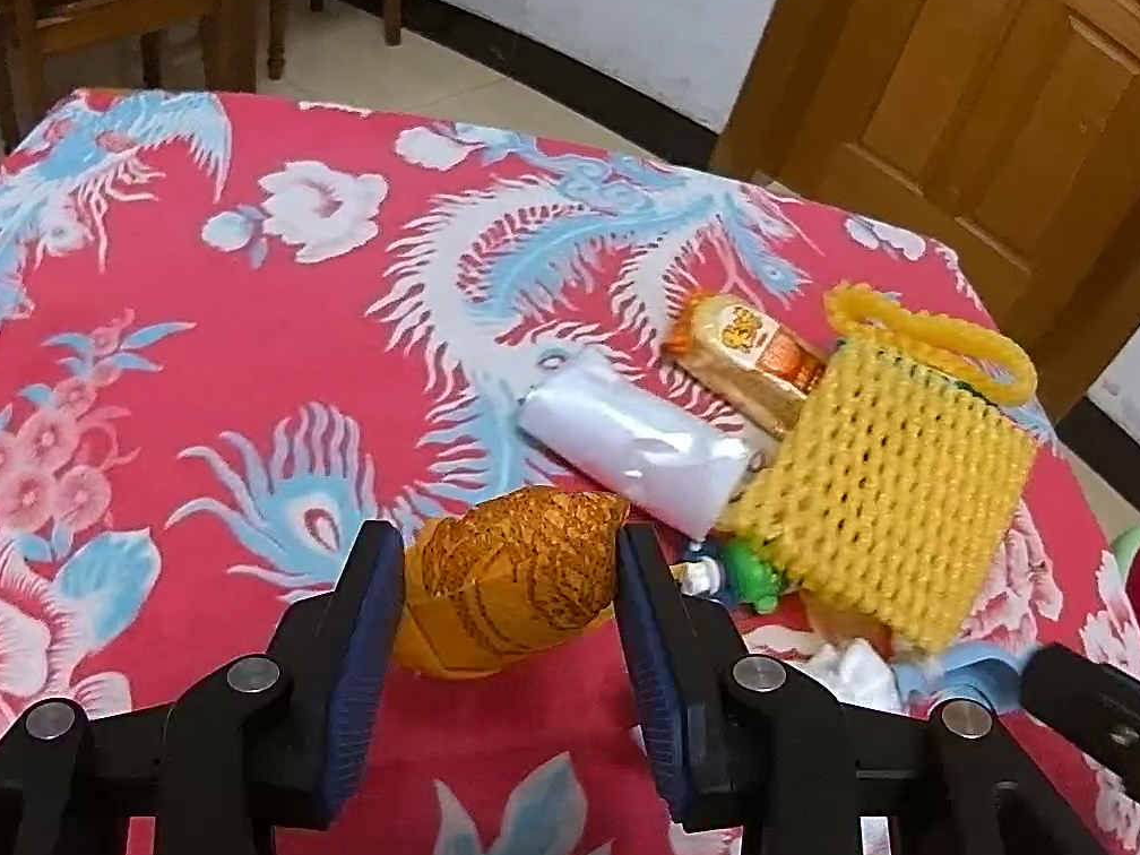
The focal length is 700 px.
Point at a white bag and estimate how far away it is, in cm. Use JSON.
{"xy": [631, 435], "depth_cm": 21.0}
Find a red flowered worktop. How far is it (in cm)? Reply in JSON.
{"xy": [77, 379], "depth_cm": 20.8}
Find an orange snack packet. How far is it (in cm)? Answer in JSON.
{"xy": [744, 356], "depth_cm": 25.3}
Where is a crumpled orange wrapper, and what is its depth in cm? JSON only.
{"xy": [512, 581], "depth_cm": 12.0}
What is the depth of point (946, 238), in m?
1.39
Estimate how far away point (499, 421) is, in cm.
23.6
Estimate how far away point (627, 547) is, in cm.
11.0
